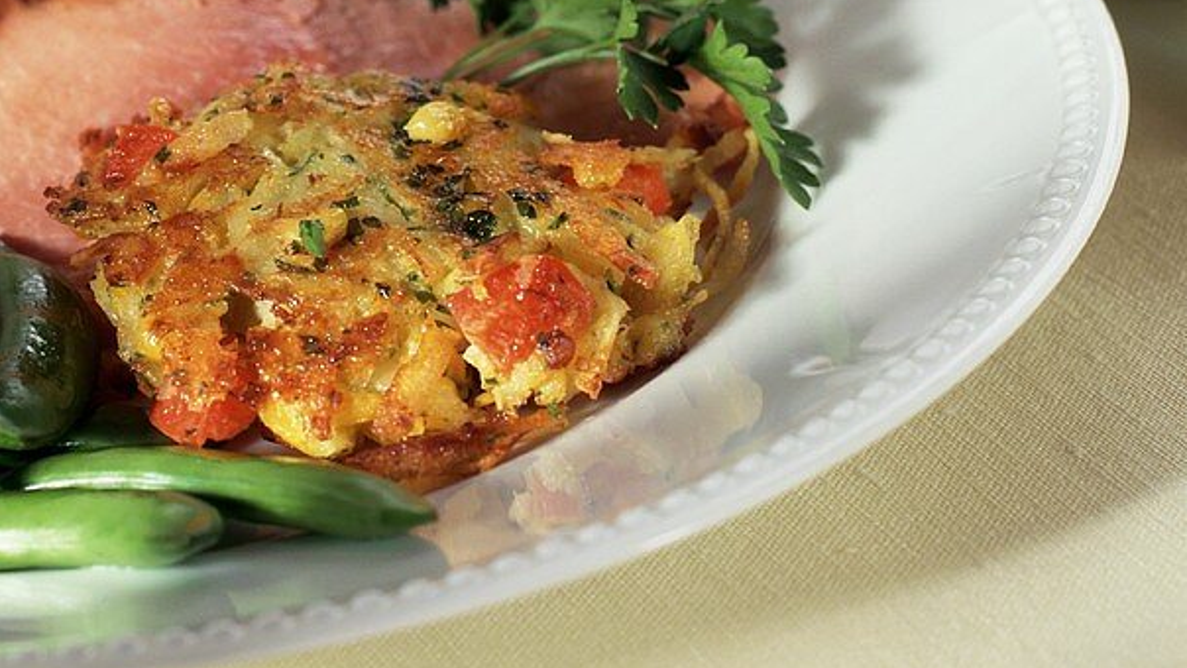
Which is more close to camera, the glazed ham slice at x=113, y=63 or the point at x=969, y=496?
point at x=969, y=496
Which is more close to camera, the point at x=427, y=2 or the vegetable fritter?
vegetable fritter
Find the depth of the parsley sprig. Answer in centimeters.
59.0
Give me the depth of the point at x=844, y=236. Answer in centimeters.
54.4
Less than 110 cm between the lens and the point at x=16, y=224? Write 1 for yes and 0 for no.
1
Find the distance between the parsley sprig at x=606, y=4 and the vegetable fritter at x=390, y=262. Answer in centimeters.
8.3
